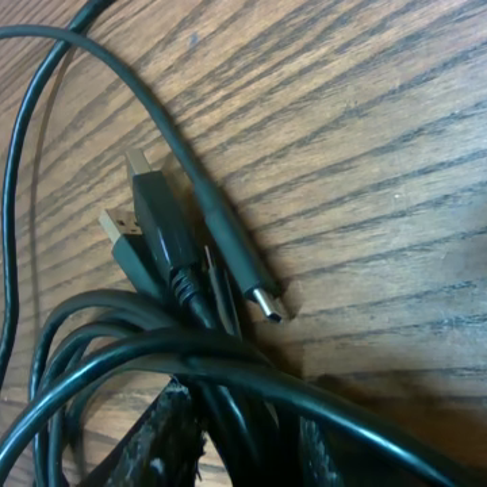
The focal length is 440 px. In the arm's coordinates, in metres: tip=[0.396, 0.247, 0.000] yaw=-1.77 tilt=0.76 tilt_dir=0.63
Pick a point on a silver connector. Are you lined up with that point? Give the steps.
Silver connector: at (269, 305)
Spot straight below the gripper: (255, 402)
Offset right in the image ≈ 0.001 m
Offset up in the image ≈ 0.021 m
Image right, in the arm's axes = (cos(yaw), sin(yaw)) = (cos(-1.77), sin(-1.77)) = (-0.198, -0.980)
Image up, in the arm's axes = (-sin(yaw), cos(yaw)) = (0.980, -0.198)
Move = offset right × image right + offset up × image up = 0.001 × (-0.198, -0.980) + 0.021 × (0.980, -0.198) = (0.020, -0.005) m
Goal = tip + move = (0.396, 0.247) + (0.020, -0.005) = (0.416, 0.242) m
Length of the move = √(0.020² + (-0.005)²) = 0.021 m
Lined up (within 0.02 m)? 0.021 ≥ 0.02, so no
